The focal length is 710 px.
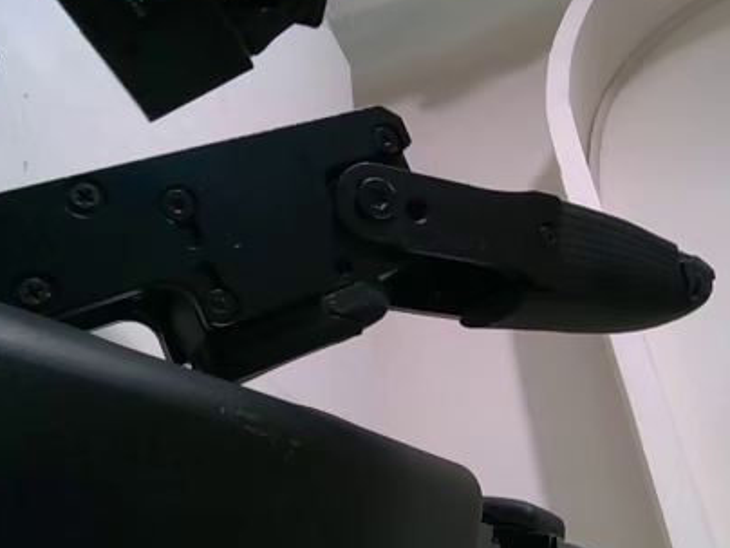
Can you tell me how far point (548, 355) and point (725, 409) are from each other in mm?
282

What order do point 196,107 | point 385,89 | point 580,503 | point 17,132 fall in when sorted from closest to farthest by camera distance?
point 17,132 < point 196,107 < point 580,503 < point 385,89

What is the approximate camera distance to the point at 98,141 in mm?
411

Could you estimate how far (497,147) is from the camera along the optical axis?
3.929 ft

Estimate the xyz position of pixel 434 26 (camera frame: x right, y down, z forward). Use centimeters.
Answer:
(13.5, -47.3, 136.3)

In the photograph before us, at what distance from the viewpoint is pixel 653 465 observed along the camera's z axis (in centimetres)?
62.2

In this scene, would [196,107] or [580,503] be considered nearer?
[196,107]

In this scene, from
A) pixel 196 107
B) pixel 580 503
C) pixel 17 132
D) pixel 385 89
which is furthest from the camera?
pixel 385 89

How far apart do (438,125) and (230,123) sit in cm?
71.5

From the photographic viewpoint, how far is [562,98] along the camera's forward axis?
99.1cm

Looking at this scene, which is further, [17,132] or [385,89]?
[385,89]

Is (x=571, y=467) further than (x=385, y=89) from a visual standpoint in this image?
No

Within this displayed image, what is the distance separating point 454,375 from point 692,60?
24.79 inches

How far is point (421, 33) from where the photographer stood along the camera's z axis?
1.36m

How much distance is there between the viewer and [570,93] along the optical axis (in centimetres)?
100.6

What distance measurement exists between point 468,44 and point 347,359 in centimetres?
77.4

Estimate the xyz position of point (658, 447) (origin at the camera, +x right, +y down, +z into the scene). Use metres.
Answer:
(0.270, 0.160, 0.629)

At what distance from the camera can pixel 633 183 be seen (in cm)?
105.2

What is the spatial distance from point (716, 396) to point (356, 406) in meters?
0.43

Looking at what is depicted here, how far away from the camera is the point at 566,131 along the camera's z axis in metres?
0.97

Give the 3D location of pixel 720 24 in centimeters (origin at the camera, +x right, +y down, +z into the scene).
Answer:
(57.5, -40.5, 111.0)

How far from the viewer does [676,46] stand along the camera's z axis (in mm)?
1124

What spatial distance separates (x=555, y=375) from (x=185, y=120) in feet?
2.25
